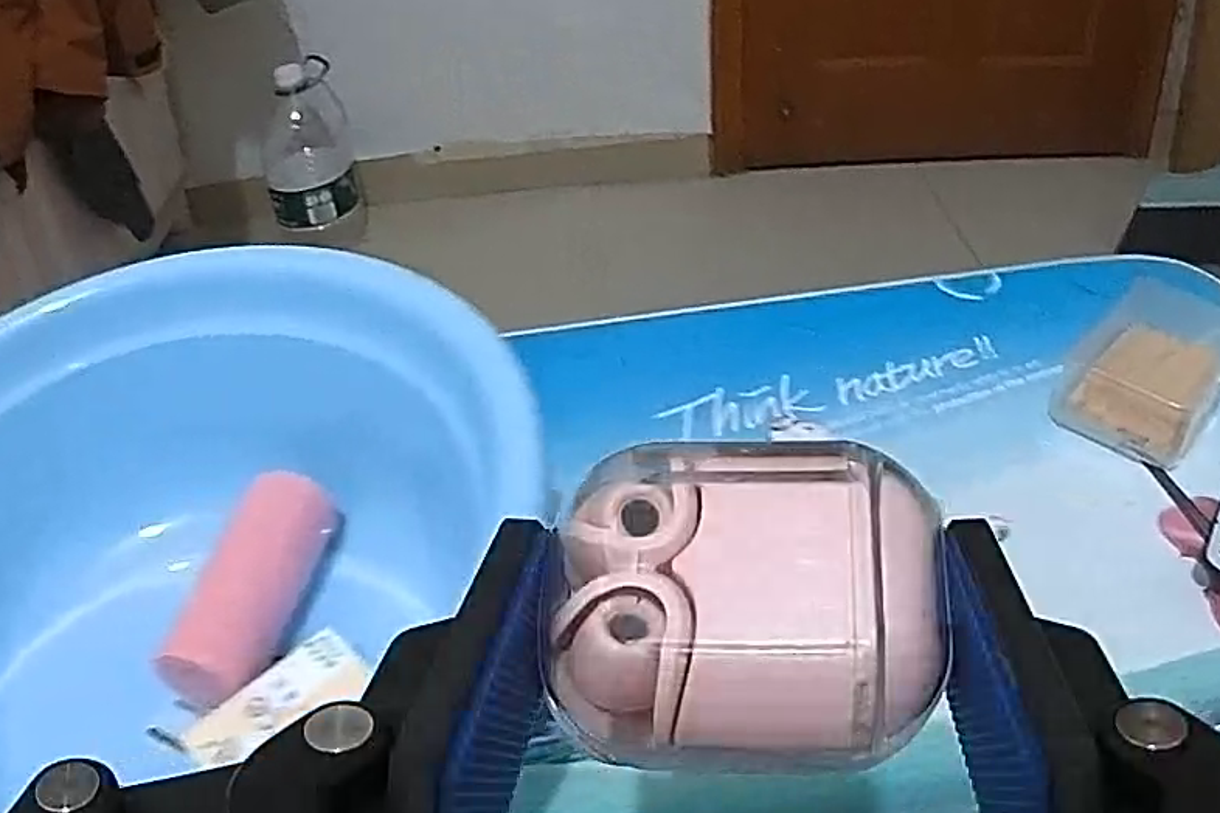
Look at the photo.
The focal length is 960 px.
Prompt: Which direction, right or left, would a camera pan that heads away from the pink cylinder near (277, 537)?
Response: right

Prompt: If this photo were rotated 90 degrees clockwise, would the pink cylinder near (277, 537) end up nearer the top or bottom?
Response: top

